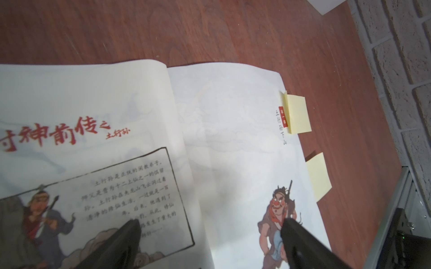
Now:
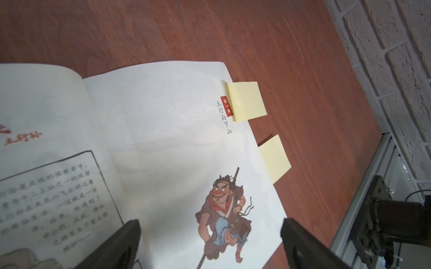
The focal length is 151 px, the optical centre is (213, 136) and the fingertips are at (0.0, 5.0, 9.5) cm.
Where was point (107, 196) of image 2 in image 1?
[177, 195]
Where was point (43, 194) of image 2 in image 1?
[130, 185]
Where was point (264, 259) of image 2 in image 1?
out of view
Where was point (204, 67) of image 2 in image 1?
[265, 75]
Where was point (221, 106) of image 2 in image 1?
[279, 115]
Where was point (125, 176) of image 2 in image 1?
[197, 173]
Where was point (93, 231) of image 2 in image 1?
[163, 226]
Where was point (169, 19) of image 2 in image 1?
[237, 24]
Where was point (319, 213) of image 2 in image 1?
[352, 239]
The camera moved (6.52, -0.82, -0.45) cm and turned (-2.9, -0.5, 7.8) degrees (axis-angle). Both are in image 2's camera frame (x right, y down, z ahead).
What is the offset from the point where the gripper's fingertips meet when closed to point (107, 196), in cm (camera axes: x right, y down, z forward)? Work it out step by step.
Same point in image 1: (177, 195)
Lens distortion: small
With the camera's turn undone = (177, 195) rotated by (2.9, 0.5, -7.8) degrees = (187, 190)
Shift in x = 187 - 107 = 80 px
Pixels from centre = 187 - 213 = -26 px
Depth = (focal length * move right - pixels from centre * move ahead) / shift = (151 * 6.52 - (-26) * (-0.45)) / 80 = (984.52 - 11.7) / 80 = 972.82 / 80 = 12.2 cm
Right of the camera ≈ -8.6 cm
Down from the camera ≈ 4.5 cm
From the fingertips = (right, down, depth) - fingertips = (-8.6, 4.5, 12.2) - (0.0, 5.0, 9.5) = (-8.6, -0.5, 2.7) cm
If I closed now, would that point be between the fingertips? no
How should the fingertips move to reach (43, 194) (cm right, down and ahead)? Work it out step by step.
Same point in image 1: (130, 185)
Lens distortion: small
With the camera's turn undone = (130, 185) rotated by (2.9, 0.5, -7.8) degrees = (140, 187)
Shift in x = 140 - 43 = 97 px
Pixels from centre = 140 - 213 = -73 px
Depth = (focal length * move right - pixels from centre * move ahead) / shift = (151 * 6.52 - (-73) * (-0.45)) / 97 = (984.52 - 32.85) / 97 = 951.67 / 97 = 9.8 cm
Right of the camera ≈ -11.1 cm
Down from the camera ≈ 3.6 cm
From the fingertips = (right, down, depth) - fingertips = (-11.1, 3.6, 9.8) - (0.0, 5.0, 9.5) = (-11.1, -1.4, 0.3) cm
If I closed now, would that point be between the fingertips? no
